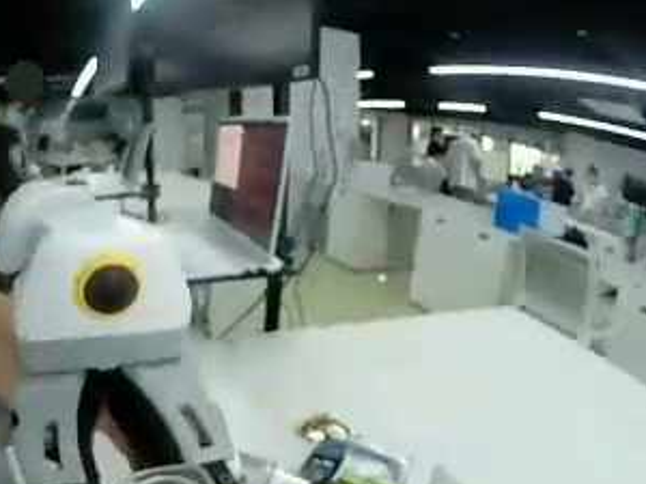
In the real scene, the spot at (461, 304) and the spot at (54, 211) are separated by 2.85 m, point to point.
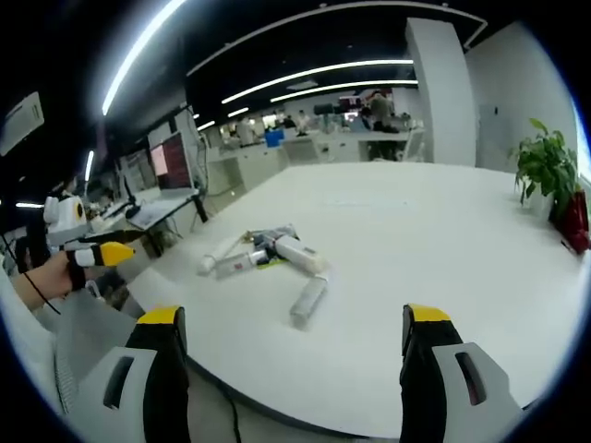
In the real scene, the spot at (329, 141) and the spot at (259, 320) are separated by 2.40 m, point to point.
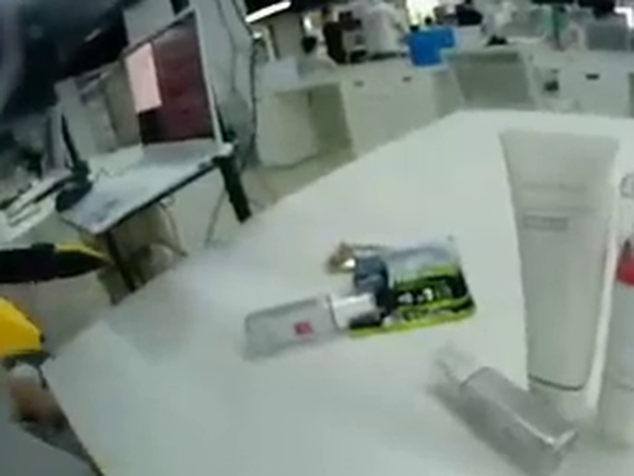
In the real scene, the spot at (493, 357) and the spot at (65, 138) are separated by 1.58 m, point to point.
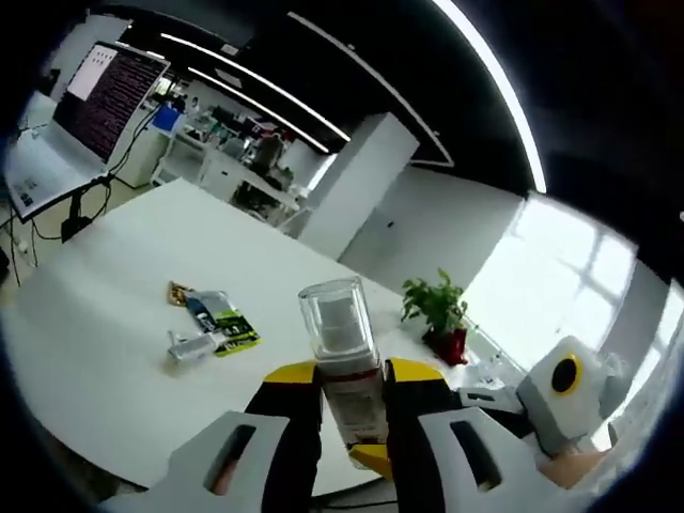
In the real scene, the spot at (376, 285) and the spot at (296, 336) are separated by 1.11 m, point to point.
